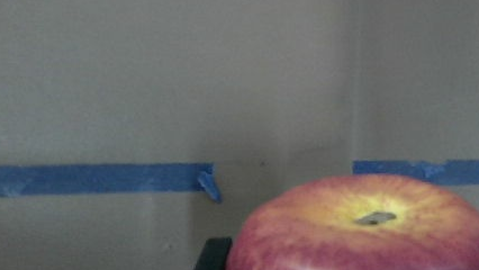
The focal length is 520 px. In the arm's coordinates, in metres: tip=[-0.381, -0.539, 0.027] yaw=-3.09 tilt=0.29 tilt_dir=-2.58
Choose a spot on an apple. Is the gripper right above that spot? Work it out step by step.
Apple: pixel (362, 255)
Spot straight below the gripper: (357, 256)
Error right in the picture ≈ -0.006 m
Error up in the picture ≈ 0.008 m
Picture right, in the arm's axes = (cos(yaw), sin(yaw)) = (cos(-3.09), sin(-3.09)) = (-0.999, -0.052)
Picture up, in the arm's axes = (-sin(yaw), cos(yaw)) = (0.052, -0.999)
Move = error right × picture right + error up × picture up = -0.006 × (-0.999, -0.052) + 0.008 × (0.052, -0.999) = (0.006, -0.008) m
Goal = tip + move = (-0.381, -0.539) + (0.006, -0.008) = (-0.375, -0.547) m
Length of the move = √(0.006² + (-0.008)²) = 0.010 m
Lined up (within 0.02 m)? 0.010 < 0.02, so yes
